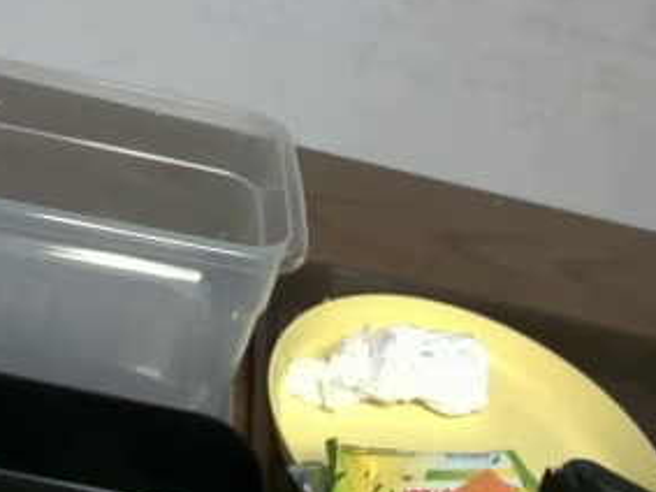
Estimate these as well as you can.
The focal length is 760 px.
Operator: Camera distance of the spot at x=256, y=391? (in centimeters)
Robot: Roughly 35 centimeters.
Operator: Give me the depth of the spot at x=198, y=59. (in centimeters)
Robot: 57 centimeters from the camera.
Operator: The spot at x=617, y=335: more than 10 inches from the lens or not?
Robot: yes
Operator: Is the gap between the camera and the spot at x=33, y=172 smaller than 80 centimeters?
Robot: yes
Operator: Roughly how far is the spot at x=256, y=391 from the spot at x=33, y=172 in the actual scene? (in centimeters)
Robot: I'd say 17 centimeters.
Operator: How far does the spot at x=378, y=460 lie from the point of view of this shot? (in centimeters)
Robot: Approximately 30 centimeters.
